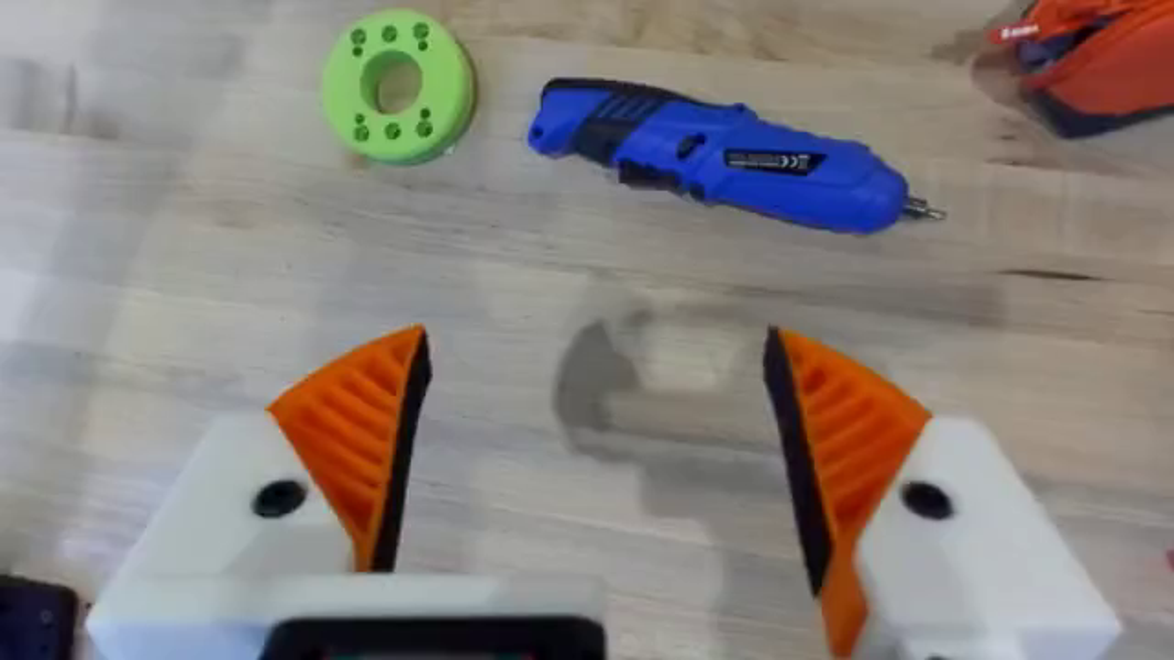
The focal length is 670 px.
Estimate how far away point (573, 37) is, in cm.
39.9
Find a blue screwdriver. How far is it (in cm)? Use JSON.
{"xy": [721, 154], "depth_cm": 34.7}
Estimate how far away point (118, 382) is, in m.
0.430
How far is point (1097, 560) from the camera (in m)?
0.366
